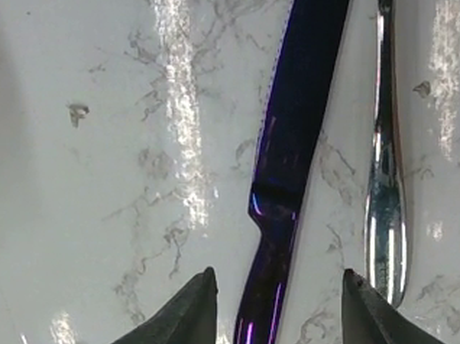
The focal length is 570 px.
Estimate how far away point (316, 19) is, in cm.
17.0
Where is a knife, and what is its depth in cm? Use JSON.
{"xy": [298, 94], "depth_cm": 18.2}
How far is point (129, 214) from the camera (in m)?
0.218
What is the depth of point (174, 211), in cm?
21.4
